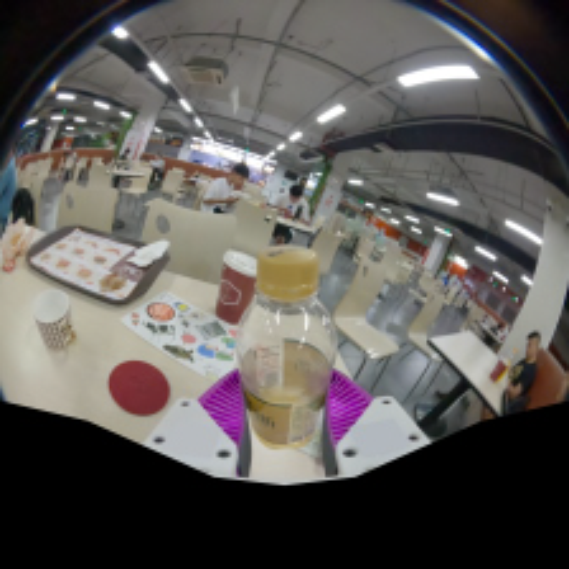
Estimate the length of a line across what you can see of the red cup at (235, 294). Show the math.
Physical span ≈ 14.0 cm
Edges: (231, 324), (241, 253)
Span in pixels = √((241 - 231)² + (324 - 253)²) = 72 px
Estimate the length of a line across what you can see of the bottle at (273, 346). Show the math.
Physical span ≈ 4.7 cm
Edges: (237, 346), (336, 346)
Span in pixels = 336 - 237 = 99 px
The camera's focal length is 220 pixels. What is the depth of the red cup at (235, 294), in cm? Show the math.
Distance from the camera = focal length · physical span / span in pixels = 220 · 14.0 / 72 = 42.8 cm
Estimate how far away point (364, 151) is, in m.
5.34
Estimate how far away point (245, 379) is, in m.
0.10
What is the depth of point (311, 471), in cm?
20.3
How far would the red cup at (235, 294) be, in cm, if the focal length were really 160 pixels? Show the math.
Distance from the camera = focal length · physical span / span in pixels = 160 · 14.0 / 72 = 31.1 cm
